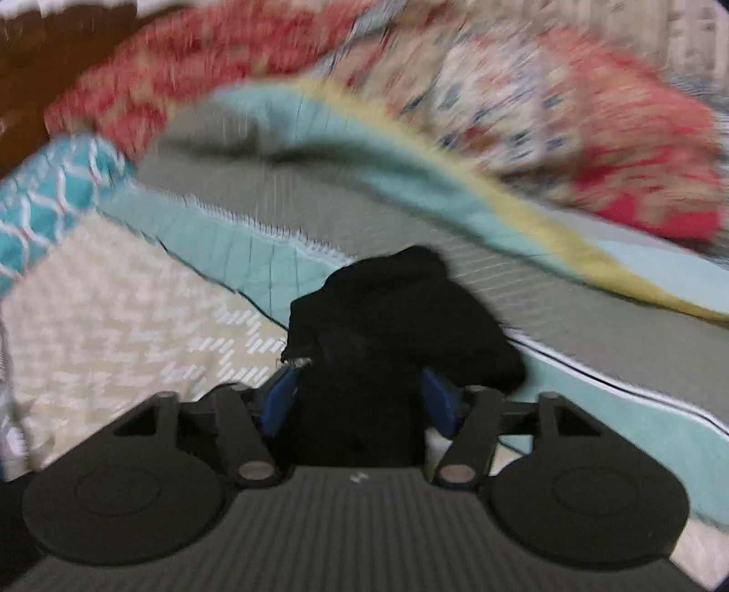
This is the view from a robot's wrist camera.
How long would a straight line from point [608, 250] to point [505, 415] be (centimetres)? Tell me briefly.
Looks like 29.1cm.
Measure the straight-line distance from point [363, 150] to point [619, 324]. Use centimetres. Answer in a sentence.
It's about 34.0cm.
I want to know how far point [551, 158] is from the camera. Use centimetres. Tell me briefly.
Around 31.1cm.
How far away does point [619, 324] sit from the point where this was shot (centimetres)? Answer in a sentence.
That's 22.5cm.
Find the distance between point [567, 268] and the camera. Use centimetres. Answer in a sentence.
I'd estimate 27.3cm.
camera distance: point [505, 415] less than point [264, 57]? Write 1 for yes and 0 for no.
1
